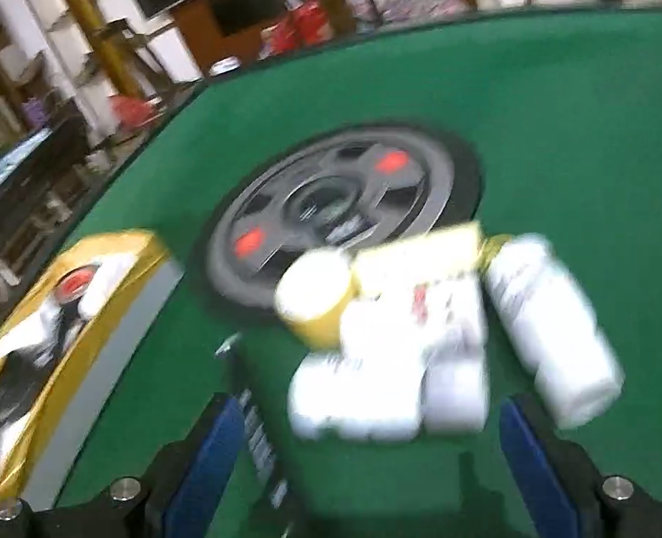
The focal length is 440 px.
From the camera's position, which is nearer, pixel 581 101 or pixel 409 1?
pixel 581 101

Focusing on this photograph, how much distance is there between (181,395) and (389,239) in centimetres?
16.0

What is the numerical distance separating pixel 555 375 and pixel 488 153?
0.196 metres

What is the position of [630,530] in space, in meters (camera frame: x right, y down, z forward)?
(0.049, 0.044, 0.052)

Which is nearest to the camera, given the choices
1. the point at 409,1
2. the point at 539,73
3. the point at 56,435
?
the point at 56,435

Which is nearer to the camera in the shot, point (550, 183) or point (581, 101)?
point (550, 183)

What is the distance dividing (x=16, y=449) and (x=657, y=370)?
0.341m

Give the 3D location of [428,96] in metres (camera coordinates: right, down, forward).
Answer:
(0.092, -0.168, 0.398)

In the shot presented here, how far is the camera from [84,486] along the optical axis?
0.731 ft

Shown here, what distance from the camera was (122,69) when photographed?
2.527 m

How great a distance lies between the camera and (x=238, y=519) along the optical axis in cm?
17.9

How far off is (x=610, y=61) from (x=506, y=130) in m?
0.175

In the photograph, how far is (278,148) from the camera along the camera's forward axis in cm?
43.2

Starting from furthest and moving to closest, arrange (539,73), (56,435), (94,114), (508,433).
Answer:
1. (94,114)
2. (539,73)
3. (56,435)
4. (508,433)

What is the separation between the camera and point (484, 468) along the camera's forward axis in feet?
0.514

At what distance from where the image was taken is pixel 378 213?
0.959ft

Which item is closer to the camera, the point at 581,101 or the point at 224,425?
the point at 224,425

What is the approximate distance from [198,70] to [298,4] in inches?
32.94

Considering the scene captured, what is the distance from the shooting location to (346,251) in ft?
0.913

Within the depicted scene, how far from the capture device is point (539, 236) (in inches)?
9.01

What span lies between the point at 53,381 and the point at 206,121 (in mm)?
465

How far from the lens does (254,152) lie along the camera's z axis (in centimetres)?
44.6

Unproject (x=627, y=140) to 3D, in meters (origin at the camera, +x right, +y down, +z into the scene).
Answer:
(0.211, -0.096, 0.255)
